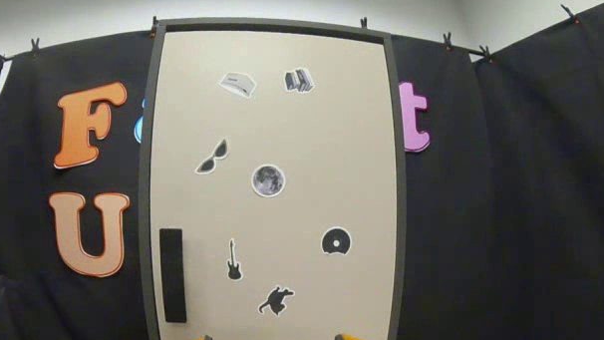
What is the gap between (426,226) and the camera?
115.0 centimetres

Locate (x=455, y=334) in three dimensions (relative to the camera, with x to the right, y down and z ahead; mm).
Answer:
(677, 767, 1107)

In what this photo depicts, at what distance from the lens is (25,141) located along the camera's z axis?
0.88m

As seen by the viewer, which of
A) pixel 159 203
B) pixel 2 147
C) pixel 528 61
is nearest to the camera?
pixel 159 203

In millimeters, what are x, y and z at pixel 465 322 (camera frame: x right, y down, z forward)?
(713, 704, 1109)

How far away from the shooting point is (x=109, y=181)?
3.022ft

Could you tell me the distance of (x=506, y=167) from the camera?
111.3cm

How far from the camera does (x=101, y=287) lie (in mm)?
870

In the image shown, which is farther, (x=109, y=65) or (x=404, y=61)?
(x=404, y=61)

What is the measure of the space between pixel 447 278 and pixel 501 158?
59.2cm

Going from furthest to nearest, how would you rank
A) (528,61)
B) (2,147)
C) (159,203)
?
(528,61), (2,147), (159,203)

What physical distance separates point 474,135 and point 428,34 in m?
0.63

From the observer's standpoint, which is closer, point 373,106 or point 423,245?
point 373,106

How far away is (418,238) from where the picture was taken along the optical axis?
3.736 ft

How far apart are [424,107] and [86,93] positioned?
126.6cm

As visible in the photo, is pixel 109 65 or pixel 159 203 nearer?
pixel 159 203

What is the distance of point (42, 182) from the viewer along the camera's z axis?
877mm

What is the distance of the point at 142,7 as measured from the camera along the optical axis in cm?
111.9

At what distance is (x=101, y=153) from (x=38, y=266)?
537mm

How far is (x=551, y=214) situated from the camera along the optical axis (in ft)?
2.96

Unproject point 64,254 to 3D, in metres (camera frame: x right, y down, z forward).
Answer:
(-0.804, 0.309, 0.858)

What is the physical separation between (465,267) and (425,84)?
34.09 inches

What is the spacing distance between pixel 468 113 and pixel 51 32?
182.8 centimetres
